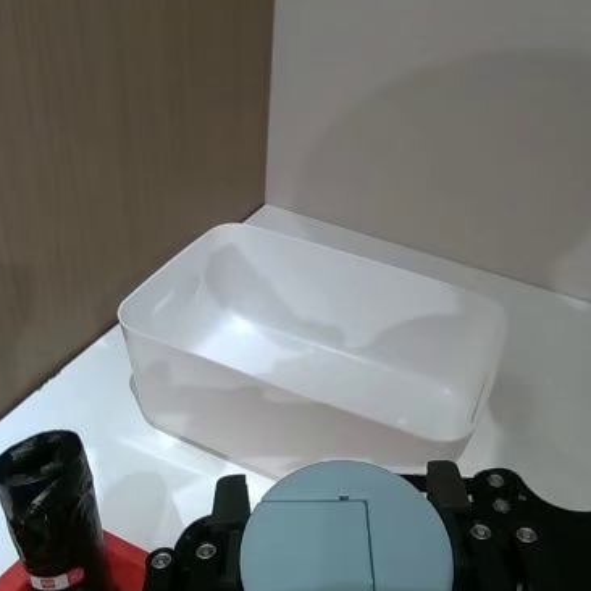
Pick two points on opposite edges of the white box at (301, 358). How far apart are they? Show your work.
Real span ≈ 22.0 cm
Edges: (267, 474), (334, 251)
Span in the image = √((334 - 267)² + (474 - 251)²) = 233 px
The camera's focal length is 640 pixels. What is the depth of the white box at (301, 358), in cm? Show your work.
Distance from the camera = focal length × real span / span in the image = 640 × 22.0 / 233 = 60.4 cm
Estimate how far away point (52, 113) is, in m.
0.513
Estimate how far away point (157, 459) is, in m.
0.545
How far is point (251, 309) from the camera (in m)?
0.692
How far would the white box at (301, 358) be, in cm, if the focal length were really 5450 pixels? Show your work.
Distance from the camera = focal length × real span / span in the image = 5450 × 22.0 / 233 = 514.6 cm
